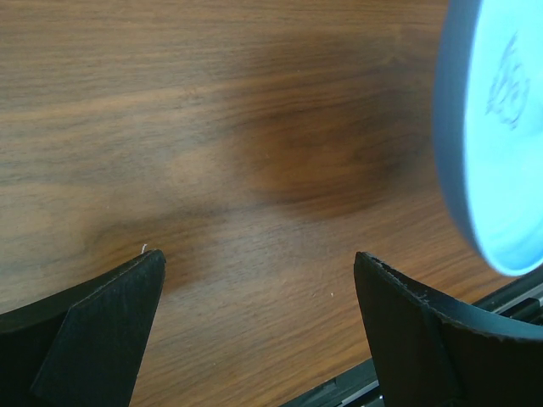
<question>Under 60 cm from the camera, pixel (294,125)? Yes or no?</question>
<answer>Yes</answer>
<question>Say the depth of pixel (81,368). Reply in plain English.</question>
<answer>I'd estimate 8.5 cm.</answer>
<question>Please report the distance between the lens and pixel (201,86). Reply in plain English.</question>
<answer>The camera is 21.5 cm from pixel (201,86).</answer>
<question>Tell me: pixel (405,381) or pixel (54,41), which is nearer the camera? Reply in plain English.</question>
<answer>It looks like pixel (405,381) is nearer.</answer>
<question>Please determine whether pixel (111,351) is closer to the camera than pixel (283,299). Yes or no?</question>
<answer>Yes</answer>
<question>How far does pixel (111,351) sit from pixel (201,86)? Reply in plain English.</question>
<answer>Approximately 16.8 cm.</answer>
